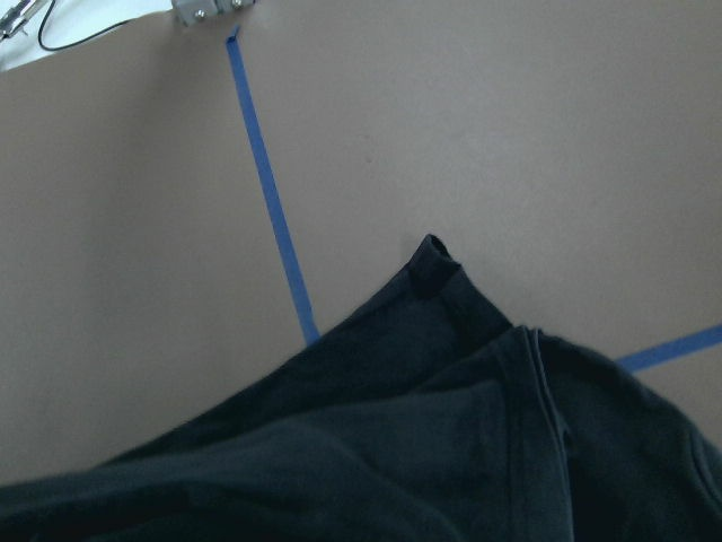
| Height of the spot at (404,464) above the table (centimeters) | 1.7 |
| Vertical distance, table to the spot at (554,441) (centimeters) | 1.9 |
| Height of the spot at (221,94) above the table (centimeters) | 0.0 |
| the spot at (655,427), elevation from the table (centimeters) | 1.7 |
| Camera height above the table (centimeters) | 30.9 |
